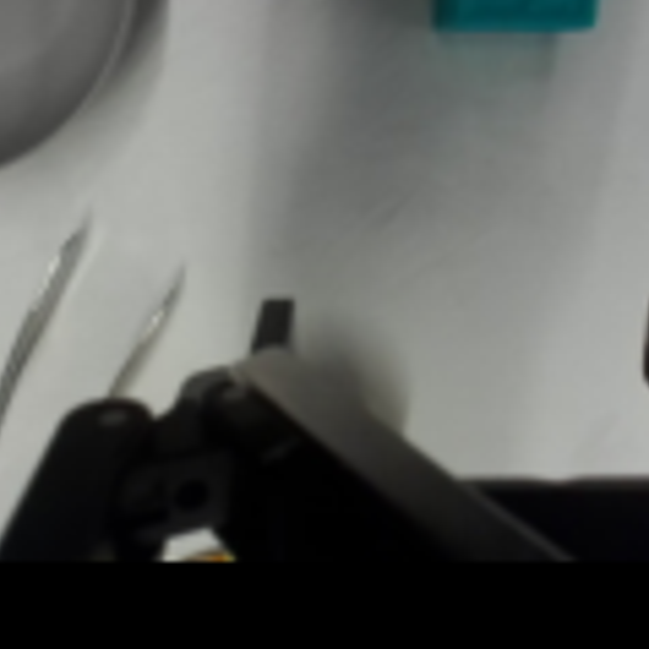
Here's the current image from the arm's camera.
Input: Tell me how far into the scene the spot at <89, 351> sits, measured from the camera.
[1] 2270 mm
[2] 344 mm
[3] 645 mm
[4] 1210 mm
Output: [2]
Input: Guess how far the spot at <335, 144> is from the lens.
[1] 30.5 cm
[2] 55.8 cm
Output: [1]
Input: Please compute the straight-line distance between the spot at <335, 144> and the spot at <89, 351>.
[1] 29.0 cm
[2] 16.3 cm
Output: [2]
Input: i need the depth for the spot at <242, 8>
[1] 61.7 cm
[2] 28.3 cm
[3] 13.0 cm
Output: [2]
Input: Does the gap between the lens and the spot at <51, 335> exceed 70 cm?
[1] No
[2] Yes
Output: [1]
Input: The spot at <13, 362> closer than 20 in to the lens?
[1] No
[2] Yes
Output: [2]
